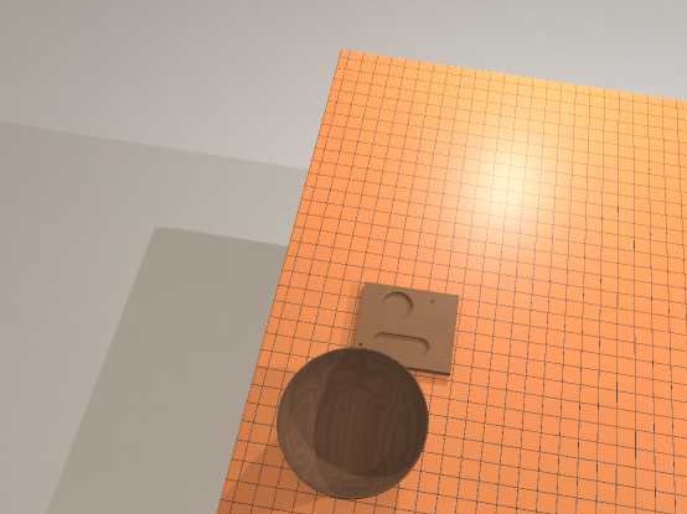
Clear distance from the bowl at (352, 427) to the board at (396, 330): 3.0 cm
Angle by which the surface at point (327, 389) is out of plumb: 42 deg
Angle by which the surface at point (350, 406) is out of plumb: 90 deg
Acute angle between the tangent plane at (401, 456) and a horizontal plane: 51 deg
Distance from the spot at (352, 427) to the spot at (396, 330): 15.5 cm
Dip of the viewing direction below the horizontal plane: 62 deg
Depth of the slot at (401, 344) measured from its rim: 0.5 cm
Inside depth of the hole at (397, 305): 0.5 cm
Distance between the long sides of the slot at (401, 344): 2.9 cm
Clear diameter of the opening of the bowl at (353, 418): 18.9 cm
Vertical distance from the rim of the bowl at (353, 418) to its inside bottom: 8.3 cm
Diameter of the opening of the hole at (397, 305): 4.7 cm
